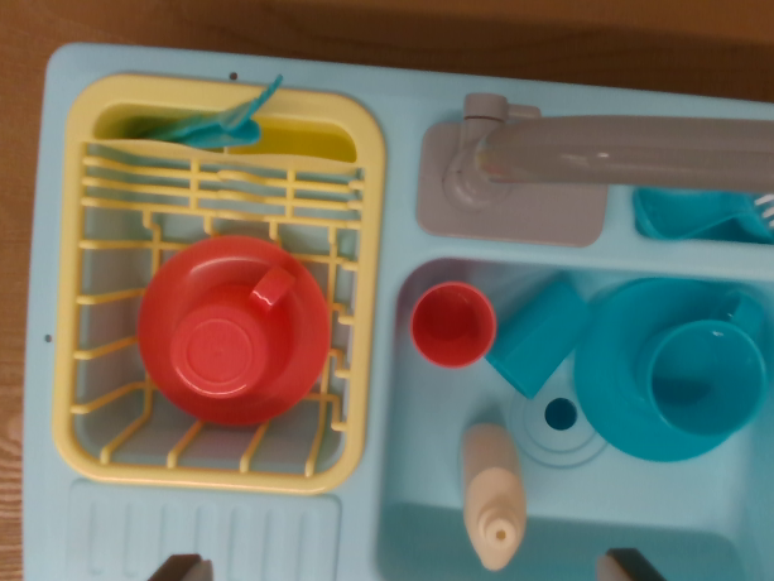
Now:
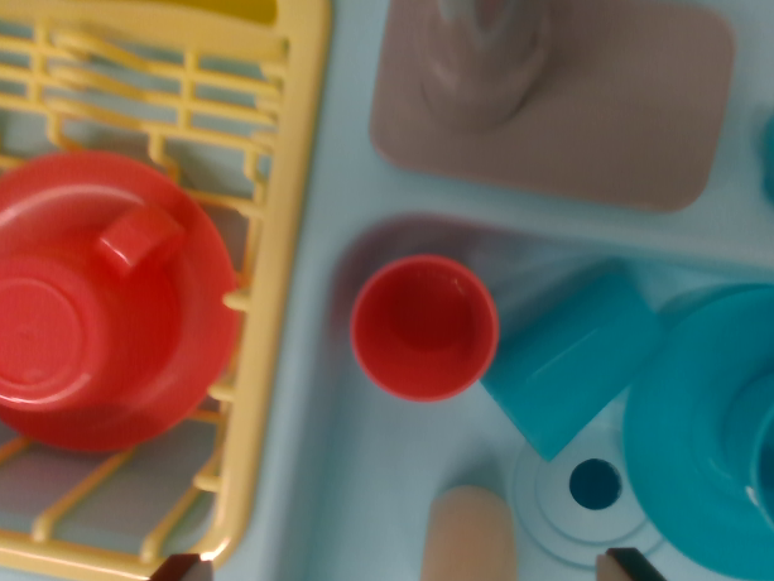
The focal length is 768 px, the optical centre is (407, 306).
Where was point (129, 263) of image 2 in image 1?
[270, 303]
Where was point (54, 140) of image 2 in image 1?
[208, 231]
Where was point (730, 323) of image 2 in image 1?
[632, 303]
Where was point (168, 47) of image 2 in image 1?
[279, 170]
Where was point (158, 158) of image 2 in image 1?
[274, 236]
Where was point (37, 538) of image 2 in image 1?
[242, 471]
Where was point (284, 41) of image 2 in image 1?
[359, 169]
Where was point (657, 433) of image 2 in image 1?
[595, 376]
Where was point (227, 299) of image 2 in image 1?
[340, 319]
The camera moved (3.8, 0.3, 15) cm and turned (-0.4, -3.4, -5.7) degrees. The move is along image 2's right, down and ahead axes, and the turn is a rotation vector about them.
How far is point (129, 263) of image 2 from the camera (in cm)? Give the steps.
In image 1: (270, 303)
Lens distortion: small
Corrected for the turn = (270, 303) rotated by (0.4, 3.4, 5.7) degrees = (318, 286)
Parallax in x = 318 - 129 = 189 px
Pixels from centre = 318 - 407 = -89 px
Depth = (focal length * move right - pixels from centre * move ahead) / parallax = (768 * 3.8 - (-89) * 15) / 189 = (2918.4 - (-1335)) / 189 = 4253.4 / 189 = 22.5 cm
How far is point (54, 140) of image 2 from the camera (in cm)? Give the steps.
In image 1: (208, 231)
Lens distortion: small
Corrected for the turn = (208, 231) rotated by (0.4, 3.4, 5.7) degrees = (264, 210)
Parallax in x = 264 - 54 = 210 px
Pixels from centre = 264 - 407 = -143 px
Depth = (focal length * move right - pixels from centre * move ahead) / parallax = (768 * 3.8 - (-143) * 15) / 210 = (2918.4 - (-2145)) / 210 = 5063.4 / 210 = 24.1 cm
